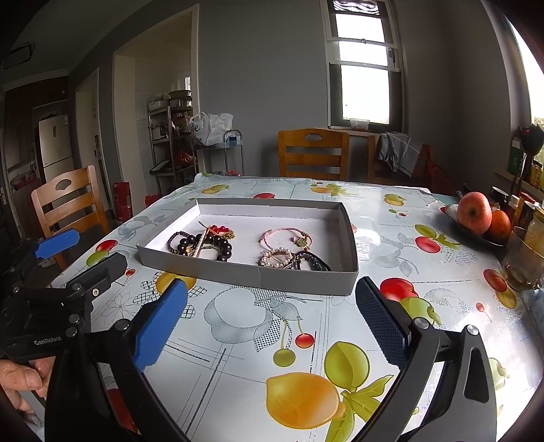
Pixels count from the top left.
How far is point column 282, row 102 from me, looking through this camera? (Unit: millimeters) 1189 mm
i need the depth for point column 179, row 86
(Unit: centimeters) 235.8 cm
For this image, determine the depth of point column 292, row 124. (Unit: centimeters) 124.2 cm
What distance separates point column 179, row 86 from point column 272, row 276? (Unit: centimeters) 323.5 cm
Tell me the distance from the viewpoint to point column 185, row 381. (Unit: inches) 5.0 in
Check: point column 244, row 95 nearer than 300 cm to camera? yep
